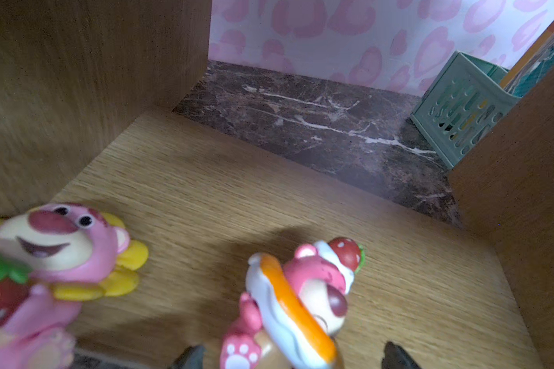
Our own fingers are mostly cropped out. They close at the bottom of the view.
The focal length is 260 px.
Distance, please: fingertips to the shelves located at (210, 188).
10.9 cm
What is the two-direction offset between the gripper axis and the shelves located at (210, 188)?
5.3 cm left; 2.4 cm up
